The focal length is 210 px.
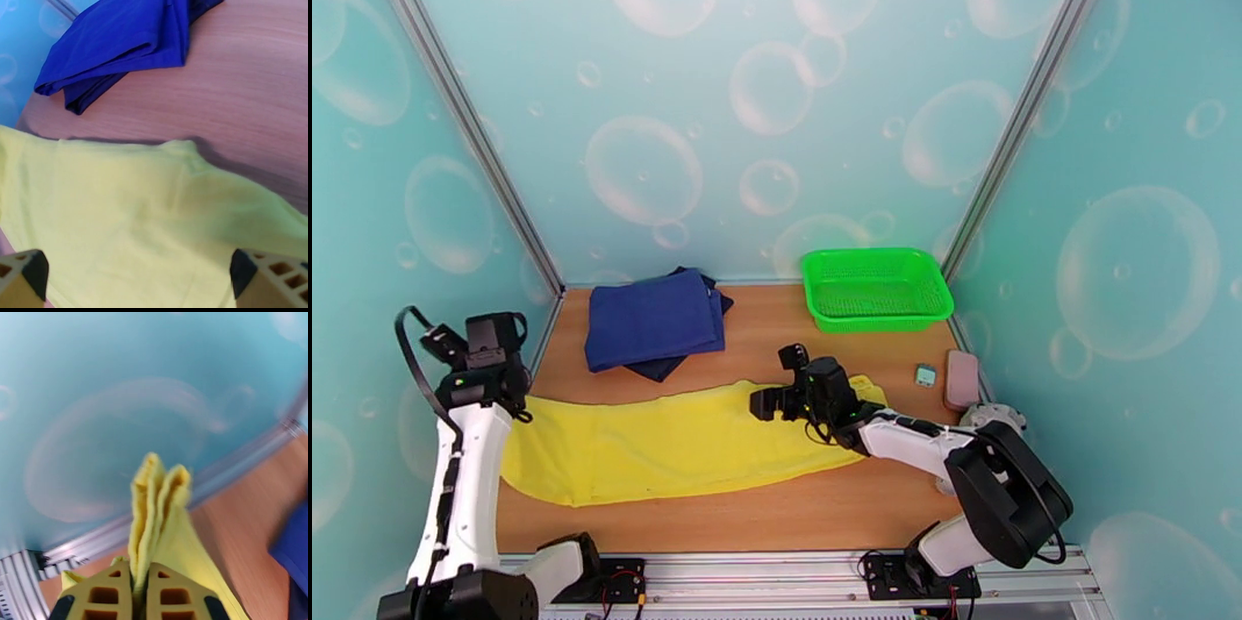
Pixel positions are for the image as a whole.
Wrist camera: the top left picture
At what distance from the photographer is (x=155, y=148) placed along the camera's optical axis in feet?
0.69

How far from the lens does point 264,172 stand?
6.27 inches

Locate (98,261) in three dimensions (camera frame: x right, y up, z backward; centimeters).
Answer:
(-5.7, -11.2, -19.7)

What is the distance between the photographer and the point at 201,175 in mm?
171

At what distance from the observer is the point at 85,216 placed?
0.23 metres

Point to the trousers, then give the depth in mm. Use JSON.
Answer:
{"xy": [127, 38], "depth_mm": 242}

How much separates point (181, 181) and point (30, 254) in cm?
13.1

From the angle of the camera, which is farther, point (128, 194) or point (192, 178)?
point (128, 194)

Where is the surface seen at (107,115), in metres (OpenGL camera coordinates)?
(-0.064, 0.054, -0.288)

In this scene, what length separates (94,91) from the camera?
1.017ft

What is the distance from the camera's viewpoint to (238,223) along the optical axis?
0.14 meters

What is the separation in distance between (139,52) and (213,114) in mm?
126

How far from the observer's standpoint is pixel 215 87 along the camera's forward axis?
214mm

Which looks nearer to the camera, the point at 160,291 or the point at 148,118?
the point at 160,291

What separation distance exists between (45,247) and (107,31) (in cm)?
33.5

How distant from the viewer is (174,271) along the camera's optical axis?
0.512 feet

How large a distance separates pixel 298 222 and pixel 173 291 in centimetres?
11.5
